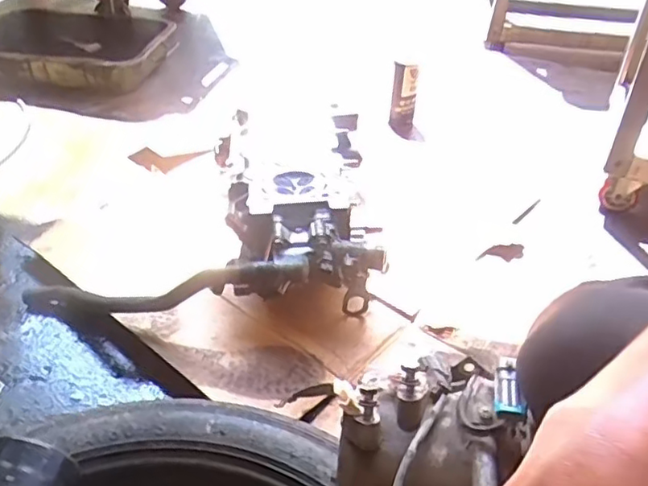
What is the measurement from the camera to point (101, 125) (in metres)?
1.31

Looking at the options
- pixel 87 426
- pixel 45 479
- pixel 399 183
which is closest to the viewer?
pixel 45 479

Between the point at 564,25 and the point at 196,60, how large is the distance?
1.47 m

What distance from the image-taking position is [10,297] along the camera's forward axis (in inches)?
37.61

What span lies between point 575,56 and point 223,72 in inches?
52.25

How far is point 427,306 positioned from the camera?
225.6 cm

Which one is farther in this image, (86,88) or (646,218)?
(86,88)

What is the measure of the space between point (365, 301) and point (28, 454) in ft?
1.86

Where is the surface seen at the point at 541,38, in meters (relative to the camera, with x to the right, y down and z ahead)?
(0.850, -0.801, 2.353)

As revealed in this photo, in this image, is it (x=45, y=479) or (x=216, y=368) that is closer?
(x=45, y=479)

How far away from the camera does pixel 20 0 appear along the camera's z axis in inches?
86.93

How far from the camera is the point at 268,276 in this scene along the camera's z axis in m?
0.79

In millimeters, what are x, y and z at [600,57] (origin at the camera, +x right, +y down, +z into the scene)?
(1030, -690, 2237)

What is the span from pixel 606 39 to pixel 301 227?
1.95m

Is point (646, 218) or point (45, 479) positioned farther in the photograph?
point (646, 218)

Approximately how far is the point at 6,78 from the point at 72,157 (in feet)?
1.64

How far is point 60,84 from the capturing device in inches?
61.95

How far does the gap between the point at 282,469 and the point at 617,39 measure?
2267mm

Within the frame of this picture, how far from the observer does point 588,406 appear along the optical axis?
0.28 metres

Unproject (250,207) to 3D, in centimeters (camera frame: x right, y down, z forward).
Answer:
(-10.2, -5.0, 83.4)

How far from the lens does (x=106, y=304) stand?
84.6cm

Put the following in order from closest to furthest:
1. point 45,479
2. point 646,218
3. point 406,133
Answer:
point 45,479 → point 646,218 → point 406,133

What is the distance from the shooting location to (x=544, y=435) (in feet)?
0.91
